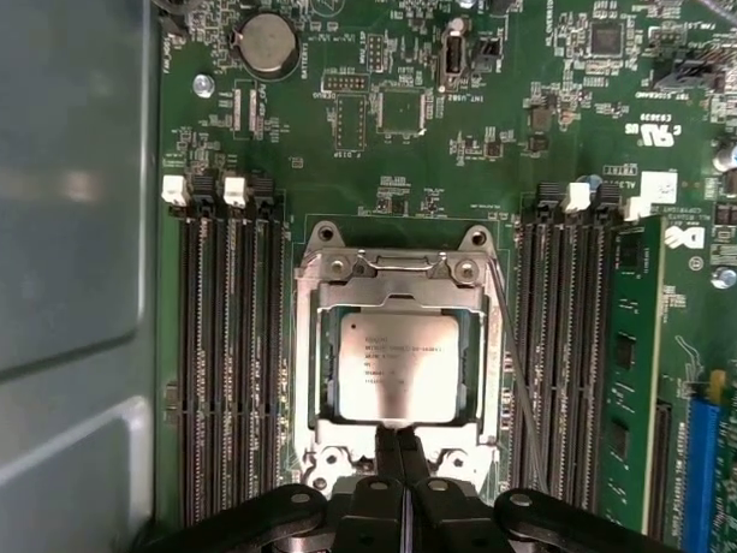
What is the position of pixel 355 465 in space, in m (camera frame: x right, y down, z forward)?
(-0.005, 0.069, 0.172)

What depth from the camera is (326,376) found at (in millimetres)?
178

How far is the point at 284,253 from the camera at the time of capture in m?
0.18

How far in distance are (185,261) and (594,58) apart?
0.17 meters

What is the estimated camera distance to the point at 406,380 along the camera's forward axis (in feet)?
0.56

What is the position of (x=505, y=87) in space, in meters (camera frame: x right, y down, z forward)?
(0.051, -0.070, 0.178)

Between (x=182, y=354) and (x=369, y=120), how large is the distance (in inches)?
4.41

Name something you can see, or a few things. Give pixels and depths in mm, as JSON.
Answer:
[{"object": "green memory module", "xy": [626, 352], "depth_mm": 160}, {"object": "round silver coin battery", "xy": [267, 43], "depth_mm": 171}, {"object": "cpu", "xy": [399, 367], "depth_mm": 172}, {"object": "green circuit board", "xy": [399, 171], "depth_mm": 179}]

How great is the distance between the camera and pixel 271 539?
9.6cm

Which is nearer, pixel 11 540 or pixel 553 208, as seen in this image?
pixel 11 540

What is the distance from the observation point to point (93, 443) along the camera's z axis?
153 mm

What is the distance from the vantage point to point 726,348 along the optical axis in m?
0.18

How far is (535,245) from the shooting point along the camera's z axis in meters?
0.17

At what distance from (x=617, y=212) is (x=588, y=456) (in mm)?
91

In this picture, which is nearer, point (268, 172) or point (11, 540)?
point (11, 540)

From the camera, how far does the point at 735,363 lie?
18.0 centimetres

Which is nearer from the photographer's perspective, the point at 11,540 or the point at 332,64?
the point at 11,540

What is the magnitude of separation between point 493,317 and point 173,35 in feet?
0.52
